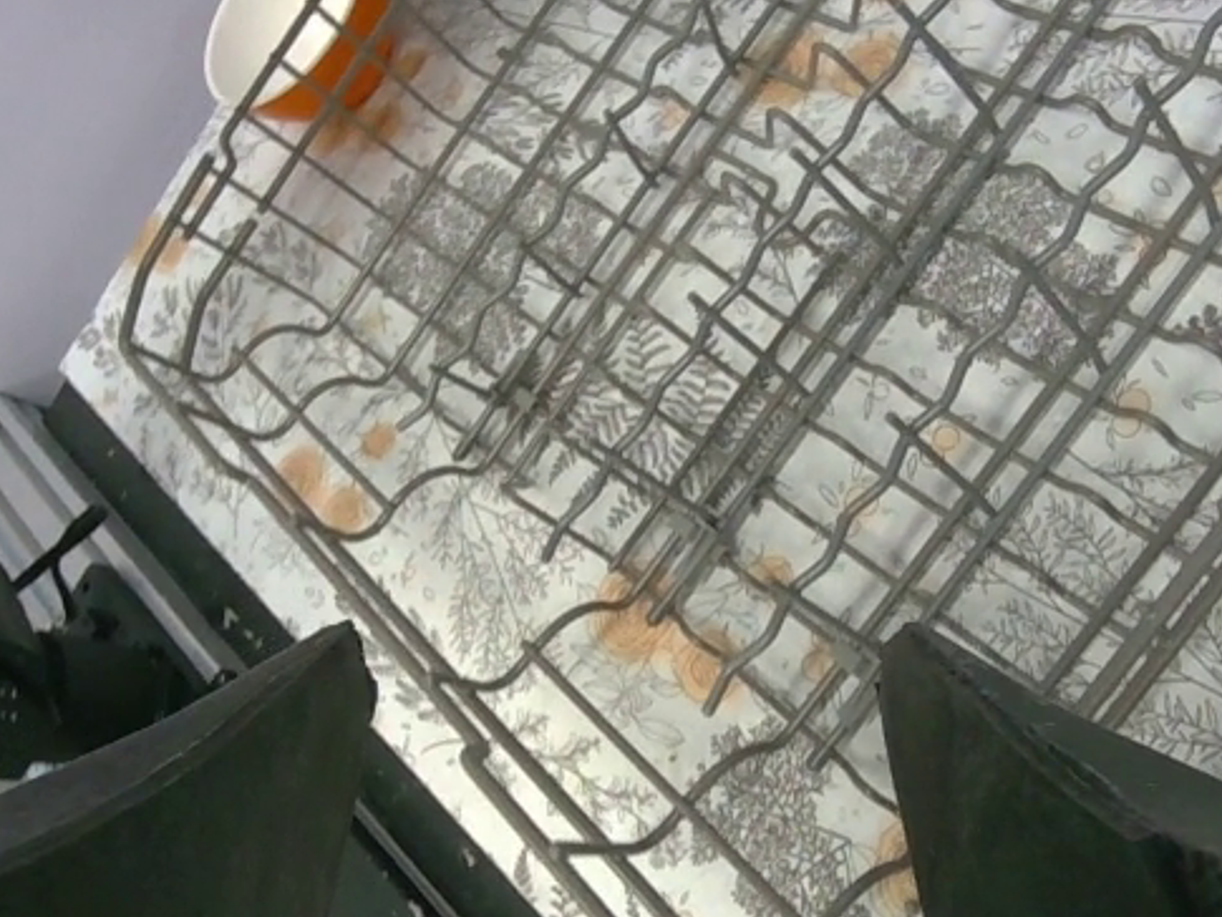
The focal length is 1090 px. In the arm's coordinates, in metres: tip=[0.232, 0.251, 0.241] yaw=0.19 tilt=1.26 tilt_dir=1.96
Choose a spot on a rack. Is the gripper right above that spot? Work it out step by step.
Rack: at (739, 265)
Where the gripper would land: (1021, 779)
Gap right in the picture: about -0.088 m
Gap up in the picture: about 0.209 m
Picture right, in the arm's axes = (cos(yaw), sin(yaw)) = (cos(0.19), sin(0.19)) = (0.982, 0.189)
Picture up, in the arm's axes = (-sin(yaw), cos(yaw)) = (-0.189, 0.982)
Move = gap right * picture right + gap up * picture up = -0.088 * (0.982, 0.189) + 0.209 * (-0.189, 0.982) = (-0.126, 0.189) m
Goal = tip + move = (0.232, 0.251) + (-0.126, 0.189) = (0.106, 0.440) m
Length of the move = sqrt((-0.126)^2 + 0.189^2) = 0.227 m
Lined up (within 0.02 m)? 0.227 >= 0.02, so no
